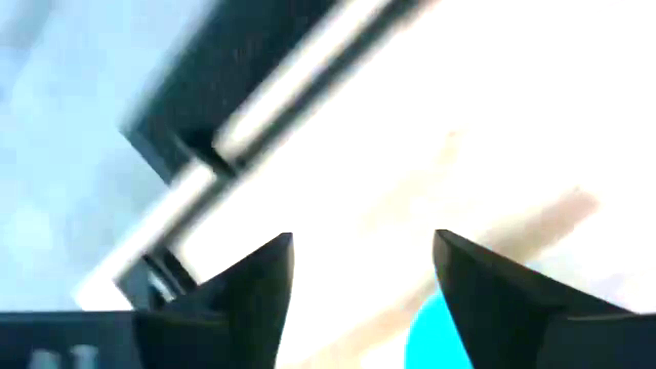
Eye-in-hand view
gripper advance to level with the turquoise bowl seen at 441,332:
12.4 cm
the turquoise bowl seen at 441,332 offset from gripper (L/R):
right by 8.2 cm
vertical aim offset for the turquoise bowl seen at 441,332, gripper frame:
down by 15.4 cm
